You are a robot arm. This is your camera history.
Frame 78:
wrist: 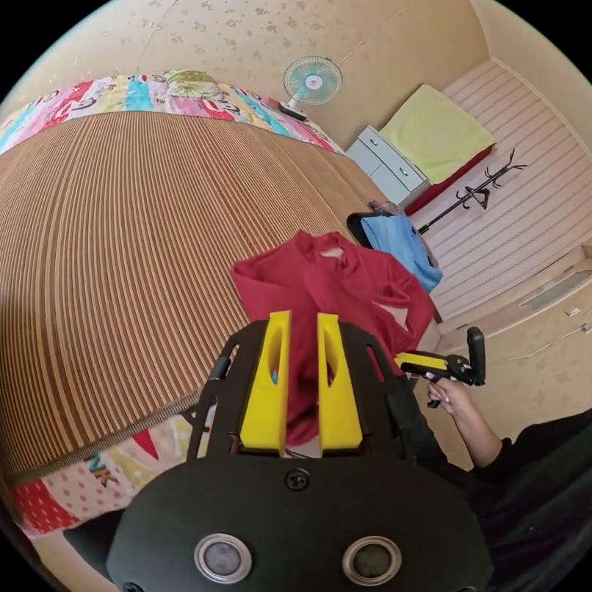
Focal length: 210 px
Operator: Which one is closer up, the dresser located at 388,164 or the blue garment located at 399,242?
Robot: the blue garment
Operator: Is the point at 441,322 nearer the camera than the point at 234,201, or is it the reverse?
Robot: the point at 234,201
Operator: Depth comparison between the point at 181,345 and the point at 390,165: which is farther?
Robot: the point at 390,165
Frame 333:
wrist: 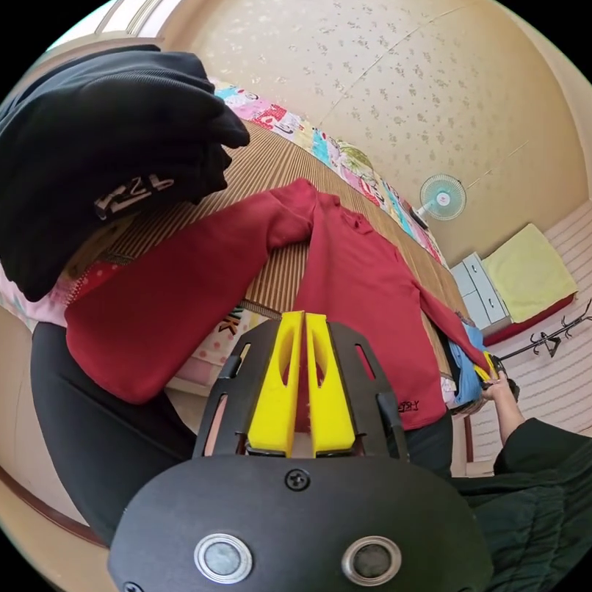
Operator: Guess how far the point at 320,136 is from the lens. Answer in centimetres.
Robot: 144.0 cm
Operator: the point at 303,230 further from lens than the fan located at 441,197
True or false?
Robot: false
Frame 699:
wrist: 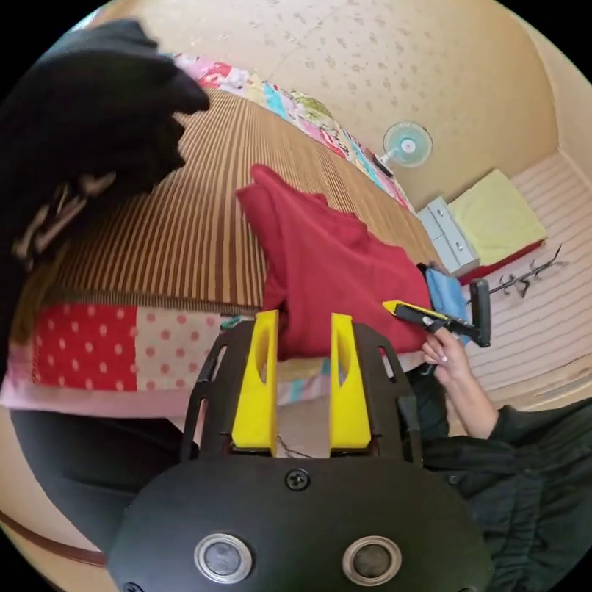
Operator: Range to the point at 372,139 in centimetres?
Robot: 168.3 cm
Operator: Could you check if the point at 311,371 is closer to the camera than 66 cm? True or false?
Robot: true
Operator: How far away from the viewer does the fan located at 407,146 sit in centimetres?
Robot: 143.7 cm
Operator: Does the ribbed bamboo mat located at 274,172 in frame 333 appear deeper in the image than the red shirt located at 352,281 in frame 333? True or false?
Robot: true
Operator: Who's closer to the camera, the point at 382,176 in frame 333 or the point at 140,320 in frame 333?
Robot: the point at 140,320 in frame 333
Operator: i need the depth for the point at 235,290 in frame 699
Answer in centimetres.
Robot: 27.7 cm
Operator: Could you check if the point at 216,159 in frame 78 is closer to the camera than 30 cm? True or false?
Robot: false
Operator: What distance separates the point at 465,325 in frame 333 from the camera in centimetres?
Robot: 76.6 cm
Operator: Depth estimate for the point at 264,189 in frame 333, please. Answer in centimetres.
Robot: 54.6 cm
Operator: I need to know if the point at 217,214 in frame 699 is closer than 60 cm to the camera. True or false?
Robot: true
